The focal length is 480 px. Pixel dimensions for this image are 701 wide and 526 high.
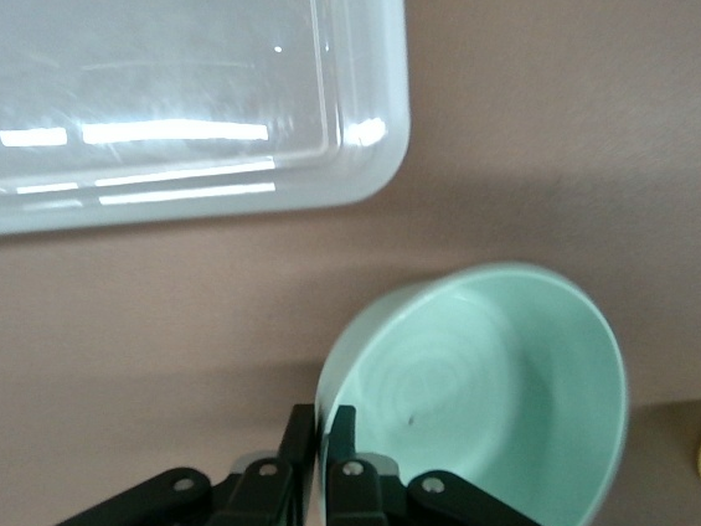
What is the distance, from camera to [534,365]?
19.4 cm

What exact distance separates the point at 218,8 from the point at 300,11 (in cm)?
3.1

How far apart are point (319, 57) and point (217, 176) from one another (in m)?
0.062

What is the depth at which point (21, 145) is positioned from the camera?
0.620ft

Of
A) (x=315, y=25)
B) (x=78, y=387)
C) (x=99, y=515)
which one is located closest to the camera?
(x=99, y=515)

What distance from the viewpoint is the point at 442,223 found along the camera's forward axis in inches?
7.94

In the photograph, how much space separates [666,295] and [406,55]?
0.506 ft

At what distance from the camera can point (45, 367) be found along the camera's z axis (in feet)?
0.669

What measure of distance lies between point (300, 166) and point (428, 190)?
5.3cm

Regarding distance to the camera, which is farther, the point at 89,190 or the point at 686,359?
the point at 686,359

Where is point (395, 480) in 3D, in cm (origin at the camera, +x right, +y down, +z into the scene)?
(1.1, 5.5, 12.0)

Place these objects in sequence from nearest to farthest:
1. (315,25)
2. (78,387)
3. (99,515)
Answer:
(99,515) → (315,25) → (78,387)

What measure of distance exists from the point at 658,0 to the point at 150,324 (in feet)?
0.802

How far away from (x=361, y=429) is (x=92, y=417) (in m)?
0.118

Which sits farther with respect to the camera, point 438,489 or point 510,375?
point 510,375

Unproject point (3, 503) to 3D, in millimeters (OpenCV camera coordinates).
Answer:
(-156, 108, 213)

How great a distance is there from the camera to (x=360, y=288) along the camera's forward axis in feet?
0.672

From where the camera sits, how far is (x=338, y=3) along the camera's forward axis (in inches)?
7.27

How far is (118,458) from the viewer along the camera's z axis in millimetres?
212

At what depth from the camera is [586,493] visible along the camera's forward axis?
0.170 m

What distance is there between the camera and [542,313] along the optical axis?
183 mm

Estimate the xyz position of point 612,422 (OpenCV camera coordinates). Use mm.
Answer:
(95, 58, 171)

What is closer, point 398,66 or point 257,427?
point 398,66
